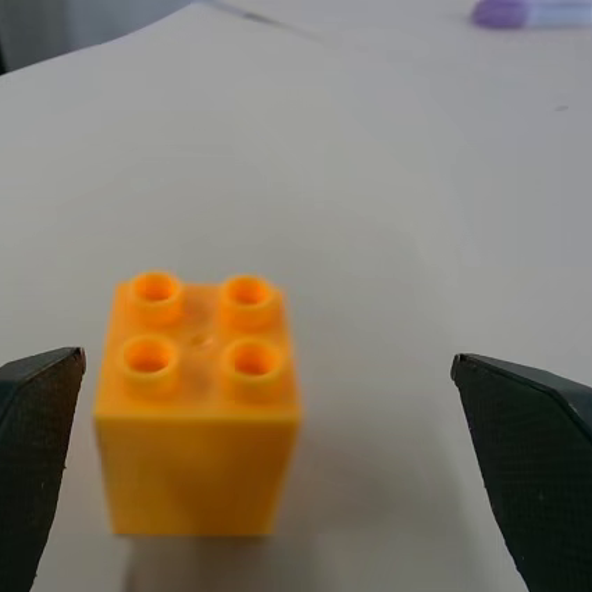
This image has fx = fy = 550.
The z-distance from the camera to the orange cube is 0.086m.
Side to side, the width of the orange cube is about 0.032m.
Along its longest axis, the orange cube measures 0.049m.
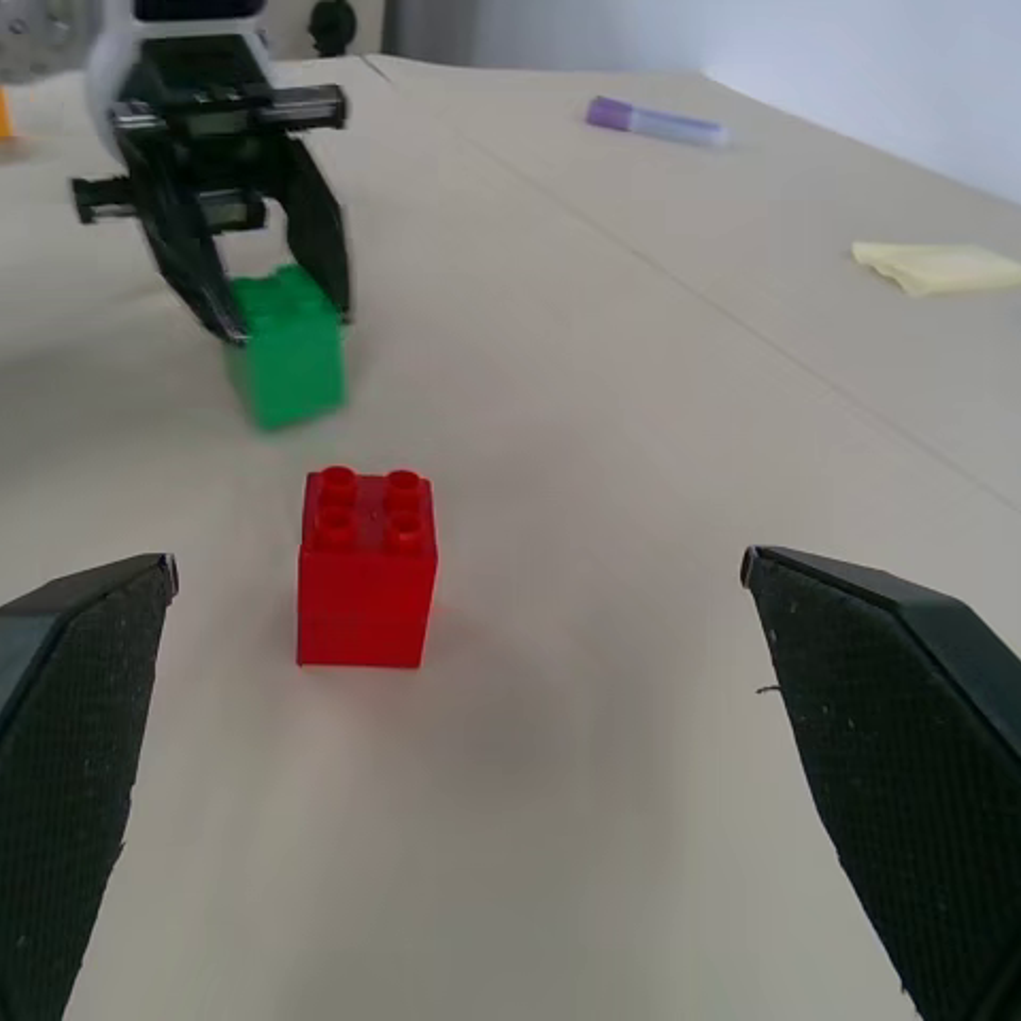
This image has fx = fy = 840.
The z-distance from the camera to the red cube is 0.188m.
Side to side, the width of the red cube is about 0.030m.
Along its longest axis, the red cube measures 0.047m.
